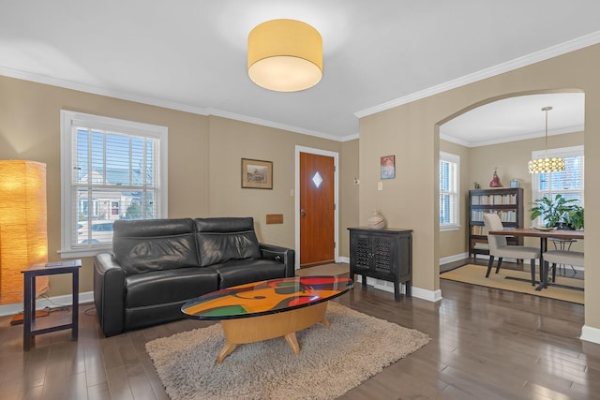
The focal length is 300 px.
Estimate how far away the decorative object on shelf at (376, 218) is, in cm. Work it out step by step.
Opposite edges: (367, 222), (386, 222)
Physical size ≈ 25.1 cm
Apparent size = 386 - 367 = 19 px
Distance from the camera = focal length × physical size / apparent size = 300 × 25.1 / 19 = 396.3 cm
